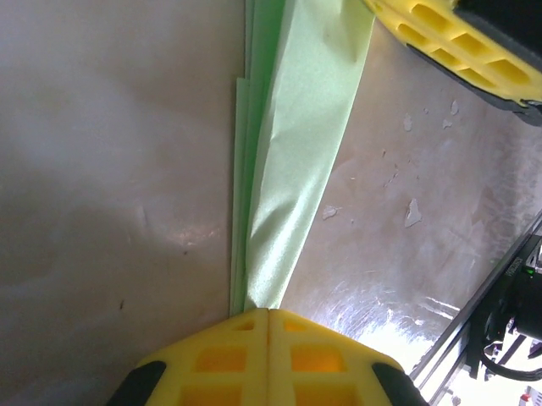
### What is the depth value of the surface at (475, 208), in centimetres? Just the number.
21.5

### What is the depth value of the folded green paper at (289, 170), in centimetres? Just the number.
8.7

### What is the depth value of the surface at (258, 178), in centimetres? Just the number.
8.2

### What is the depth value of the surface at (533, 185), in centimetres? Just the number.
33.4

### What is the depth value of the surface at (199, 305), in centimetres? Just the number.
8.0

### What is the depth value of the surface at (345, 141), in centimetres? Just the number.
10.6

